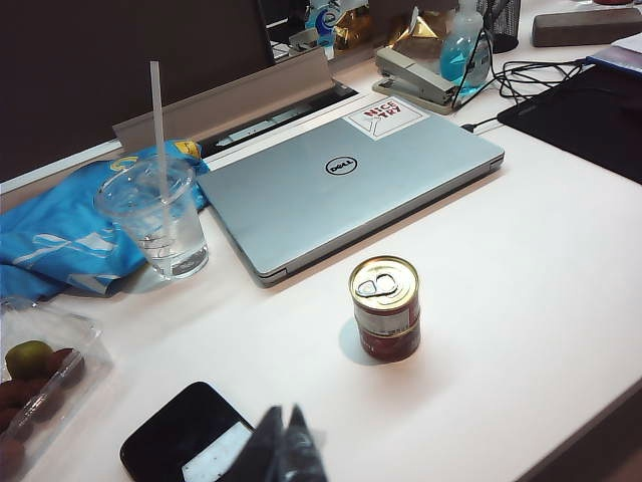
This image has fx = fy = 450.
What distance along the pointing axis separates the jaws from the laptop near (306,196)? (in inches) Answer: approx. 16.9 in
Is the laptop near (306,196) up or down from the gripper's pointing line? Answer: down
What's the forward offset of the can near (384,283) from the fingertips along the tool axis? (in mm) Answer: approx. 228 mm
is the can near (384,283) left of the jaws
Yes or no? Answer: no
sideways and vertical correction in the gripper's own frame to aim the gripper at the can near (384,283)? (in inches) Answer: 2.0 in to the right, then 4.7 in down
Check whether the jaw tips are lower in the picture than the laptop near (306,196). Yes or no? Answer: yes
